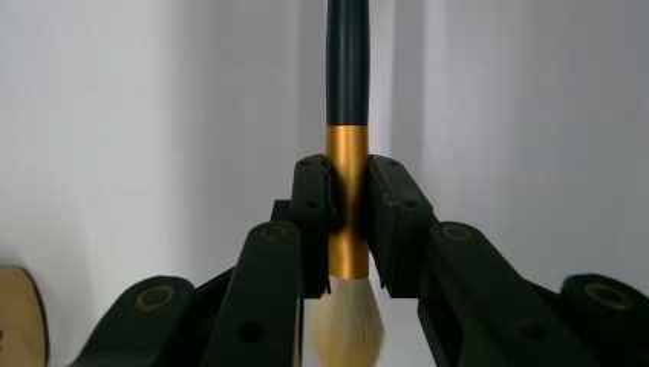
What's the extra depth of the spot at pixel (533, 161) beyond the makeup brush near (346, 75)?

about 0.060 m

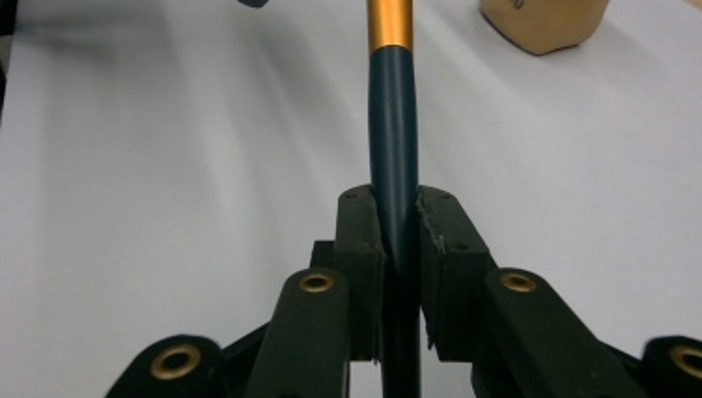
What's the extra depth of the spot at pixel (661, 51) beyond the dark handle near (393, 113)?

about 0.196 m

